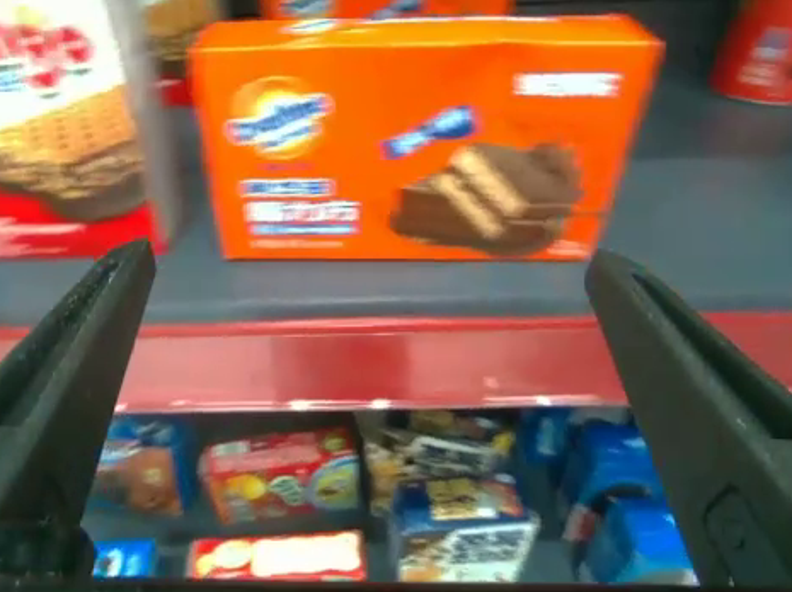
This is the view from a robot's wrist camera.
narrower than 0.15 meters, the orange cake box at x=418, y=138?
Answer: yes
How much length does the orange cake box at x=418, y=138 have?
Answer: 7 inches
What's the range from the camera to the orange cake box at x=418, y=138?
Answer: 9 inches
